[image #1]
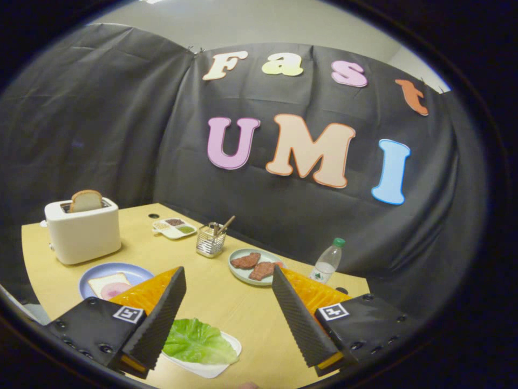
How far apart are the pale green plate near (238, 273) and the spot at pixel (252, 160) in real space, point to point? About 54.8 centimetres.
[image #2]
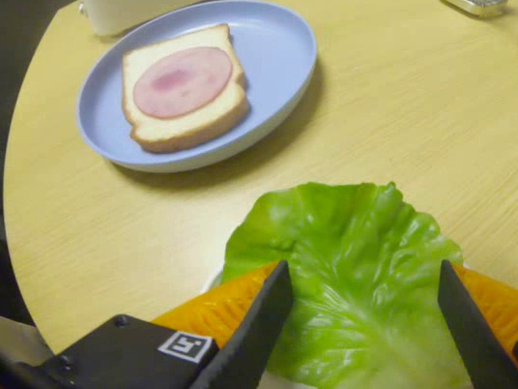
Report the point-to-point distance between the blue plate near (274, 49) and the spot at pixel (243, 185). About 14.0 centimetres.
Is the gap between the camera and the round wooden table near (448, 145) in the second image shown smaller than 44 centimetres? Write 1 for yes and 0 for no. 1
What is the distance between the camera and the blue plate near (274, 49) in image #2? About 24.7 centimetres.
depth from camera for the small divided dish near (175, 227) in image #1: About 66.6 centimetres.
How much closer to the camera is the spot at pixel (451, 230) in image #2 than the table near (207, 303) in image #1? 17.2 centimetres.
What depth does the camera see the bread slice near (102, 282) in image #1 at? About 23.0 centimetres.
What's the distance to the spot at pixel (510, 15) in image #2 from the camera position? About 25.6 centimetres.
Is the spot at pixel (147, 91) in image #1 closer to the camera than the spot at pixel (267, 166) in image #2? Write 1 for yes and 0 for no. 0
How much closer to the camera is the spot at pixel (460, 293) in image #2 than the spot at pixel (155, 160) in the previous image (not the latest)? 87.8 centimetres.
